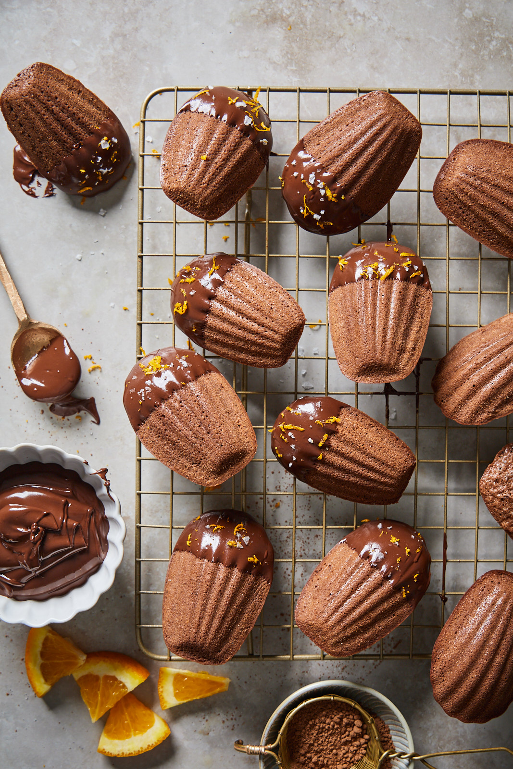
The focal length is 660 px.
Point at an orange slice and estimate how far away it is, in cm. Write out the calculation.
Location: (107, 680)
Edges: (82, 698), (134, 660)
Apparent size = sqrt((134 - 82)^2 + (698 - 660)^2) = 64 px
Physical size: about 3.4 cm
Depth = focal length * physical size / apparent size = 660 * 3.4 / 64 = 35.1 cm
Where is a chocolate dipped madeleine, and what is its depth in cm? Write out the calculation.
Location: (216, 585)
Edges: (193, 661), (238, 510)
Apparent size = sqrt((238 - 193)^2 + (661 - 510)^2) = 158 px
Physical size: about 7.2 cm
Depth = focal length * physical size / apparent size = 660 * 7.2 / 158 = 30.1 cm
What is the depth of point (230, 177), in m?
0.302
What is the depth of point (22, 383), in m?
0.347
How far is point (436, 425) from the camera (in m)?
0.348
